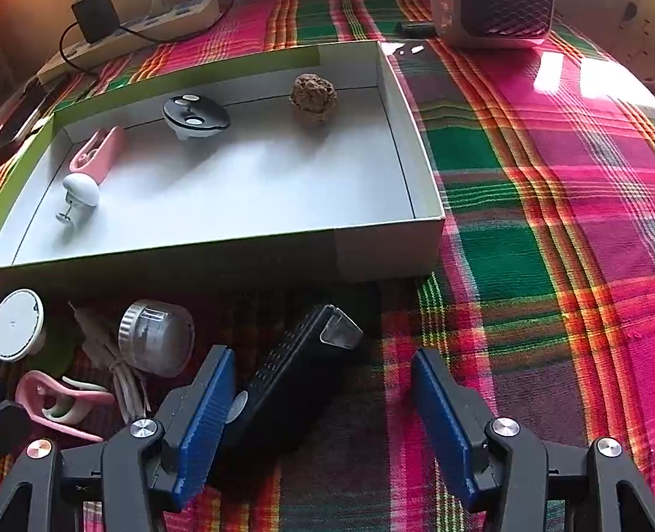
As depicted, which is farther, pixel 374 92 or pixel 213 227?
pixel 374 92

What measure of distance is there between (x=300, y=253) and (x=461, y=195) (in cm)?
8.9

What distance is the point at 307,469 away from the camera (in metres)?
0.112

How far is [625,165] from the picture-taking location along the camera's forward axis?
175mm

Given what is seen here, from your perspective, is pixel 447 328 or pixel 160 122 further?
pixel 160 122

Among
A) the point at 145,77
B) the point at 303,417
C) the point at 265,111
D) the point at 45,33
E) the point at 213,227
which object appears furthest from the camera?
the point at 45,33

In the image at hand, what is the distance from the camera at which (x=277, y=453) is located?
11.5 cm

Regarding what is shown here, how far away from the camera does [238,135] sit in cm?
20.7

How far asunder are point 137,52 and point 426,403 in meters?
0.446

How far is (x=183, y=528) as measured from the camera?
100mm

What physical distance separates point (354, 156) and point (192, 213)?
87 mm

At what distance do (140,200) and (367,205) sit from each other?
12.4cm

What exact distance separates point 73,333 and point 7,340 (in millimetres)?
36

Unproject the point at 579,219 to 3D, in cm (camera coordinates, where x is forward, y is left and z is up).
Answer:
(15.5, -12.6, 2.3)

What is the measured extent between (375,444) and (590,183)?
0.570ft

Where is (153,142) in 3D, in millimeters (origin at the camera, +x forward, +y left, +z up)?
(216, 113, 80)

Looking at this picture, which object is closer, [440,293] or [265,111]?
[440,293]

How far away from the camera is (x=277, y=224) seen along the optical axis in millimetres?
168

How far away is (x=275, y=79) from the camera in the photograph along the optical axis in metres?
0.214

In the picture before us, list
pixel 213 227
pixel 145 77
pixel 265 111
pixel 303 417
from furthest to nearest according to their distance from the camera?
pixel 145 77, pixel 265 111, pixel 213 227, pixel 303 417

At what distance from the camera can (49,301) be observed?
0.149 m

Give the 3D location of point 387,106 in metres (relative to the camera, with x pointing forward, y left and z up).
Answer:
(0.202, -0.035, 0.092)

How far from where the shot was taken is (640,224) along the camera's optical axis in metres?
0.149
